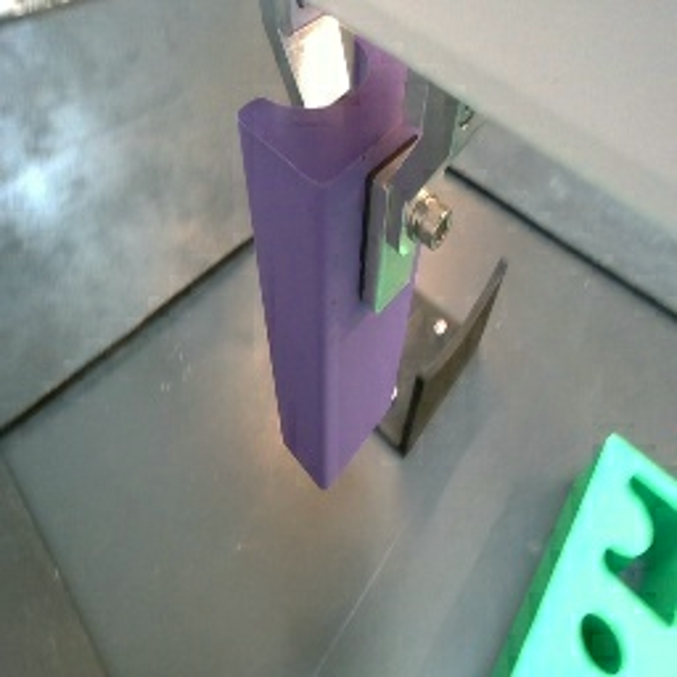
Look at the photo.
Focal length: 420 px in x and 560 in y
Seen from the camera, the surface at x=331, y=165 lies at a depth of 127 millimetres.
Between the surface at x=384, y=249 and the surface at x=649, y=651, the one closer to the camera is the surface at x=384, y=249.
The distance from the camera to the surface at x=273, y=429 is 322 millimetres.
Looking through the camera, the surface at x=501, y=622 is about 260 millimetres away.
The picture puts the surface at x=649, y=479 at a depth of 259 millimetres.
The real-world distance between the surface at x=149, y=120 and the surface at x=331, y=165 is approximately 316 millimetres.
